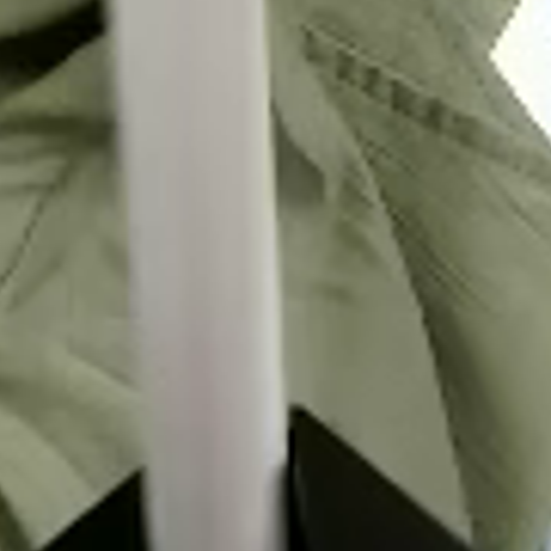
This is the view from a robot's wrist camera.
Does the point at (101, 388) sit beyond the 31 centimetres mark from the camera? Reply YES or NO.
NO
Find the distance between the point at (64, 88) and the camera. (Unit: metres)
around 0.24 metres
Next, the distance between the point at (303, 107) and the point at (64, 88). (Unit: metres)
around 0.04 metres
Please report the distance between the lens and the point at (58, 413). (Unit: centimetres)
around 23 centimetres
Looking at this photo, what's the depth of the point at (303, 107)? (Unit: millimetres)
around 256 millimetres
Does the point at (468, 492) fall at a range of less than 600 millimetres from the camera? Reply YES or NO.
YES
